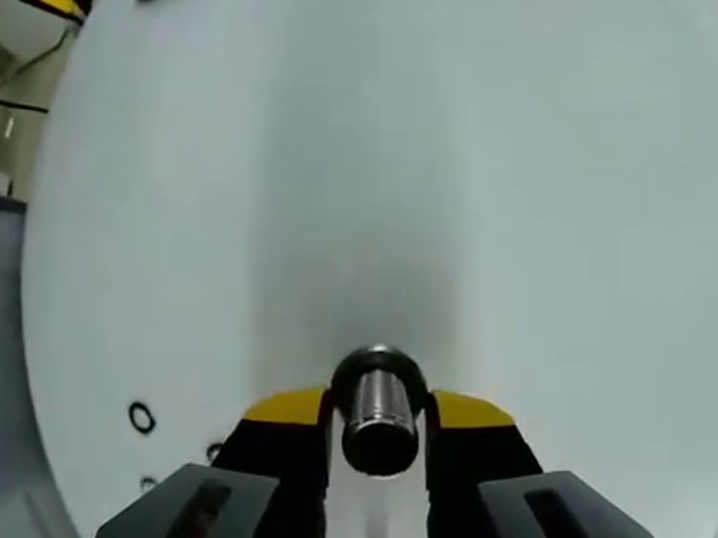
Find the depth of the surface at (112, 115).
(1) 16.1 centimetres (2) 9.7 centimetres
1
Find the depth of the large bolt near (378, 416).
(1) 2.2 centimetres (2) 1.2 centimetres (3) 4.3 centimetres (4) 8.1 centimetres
4
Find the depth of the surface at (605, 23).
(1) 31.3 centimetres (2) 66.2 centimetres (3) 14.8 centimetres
3
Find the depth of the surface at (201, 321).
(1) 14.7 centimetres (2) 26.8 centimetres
1
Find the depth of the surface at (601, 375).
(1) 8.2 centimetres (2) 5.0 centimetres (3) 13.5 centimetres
3
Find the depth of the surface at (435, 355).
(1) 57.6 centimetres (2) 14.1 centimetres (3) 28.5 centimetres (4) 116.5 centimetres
2
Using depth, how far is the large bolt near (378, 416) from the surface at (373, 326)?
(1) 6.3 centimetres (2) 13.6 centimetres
1
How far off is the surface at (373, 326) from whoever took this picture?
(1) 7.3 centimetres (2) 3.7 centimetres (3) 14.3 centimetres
3
